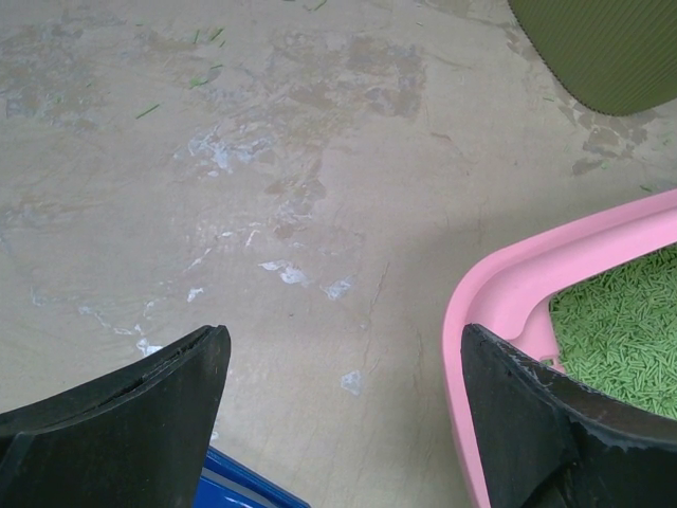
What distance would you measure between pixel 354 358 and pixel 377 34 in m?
0.294

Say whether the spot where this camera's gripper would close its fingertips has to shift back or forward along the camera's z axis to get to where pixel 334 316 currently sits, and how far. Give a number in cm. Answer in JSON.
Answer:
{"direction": "forward", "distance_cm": 19.4}

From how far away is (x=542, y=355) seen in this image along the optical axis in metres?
0.251

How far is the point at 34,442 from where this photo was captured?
6.3 cm

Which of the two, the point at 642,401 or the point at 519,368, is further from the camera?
the point at 642,401

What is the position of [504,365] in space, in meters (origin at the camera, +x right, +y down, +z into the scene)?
(0.038, 0.026, 0.102)

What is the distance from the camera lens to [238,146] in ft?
1.245

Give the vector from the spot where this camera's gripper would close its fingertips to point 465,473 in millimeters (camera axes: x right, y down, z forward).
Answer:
(68, 94, 94)

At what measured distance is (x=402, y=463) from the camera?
0.314 metres

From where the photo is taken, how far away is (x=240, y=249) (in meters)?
0.354

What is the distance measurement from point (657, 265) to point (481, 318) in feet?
0.638

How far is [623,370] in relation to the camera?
326 mm

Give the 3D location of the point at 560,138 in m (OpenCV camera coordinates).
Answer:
(0.201, -0.105, 0.398)

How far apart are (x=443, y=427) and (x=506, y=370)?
0.807ft

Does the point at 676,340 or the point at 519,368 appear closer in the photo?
the point at 519,368

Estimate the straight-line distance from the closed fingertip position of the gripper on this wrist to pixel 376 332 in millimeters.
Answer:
197

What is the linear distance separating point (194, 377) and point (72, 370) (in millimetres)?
257

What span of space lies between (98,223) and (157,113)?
0.336ft

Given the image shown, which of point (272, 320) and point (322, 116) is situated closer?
point (272, 320)

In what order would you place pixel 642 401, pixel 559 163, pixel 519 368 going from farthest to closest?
1. pixel 559 163
2. pixel 642 401
3. pixel 519 368

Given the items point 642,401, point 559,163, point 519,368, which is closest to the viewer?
point 519,368

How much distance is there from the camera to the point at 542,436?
3.13 inches

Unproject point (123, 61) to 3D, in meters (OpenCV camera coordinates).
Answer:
(-0.182, -0.163, 0.397)

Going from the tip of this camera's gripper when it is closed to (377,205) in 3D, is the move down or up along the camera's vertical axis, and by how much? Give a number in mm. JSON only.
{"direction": "up", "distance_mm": 66}

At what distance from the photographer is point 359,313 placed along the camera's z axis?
0.344 metres

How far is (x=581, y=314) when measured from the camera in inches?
13.33

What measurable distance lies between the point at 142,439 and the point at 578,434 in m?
0.080
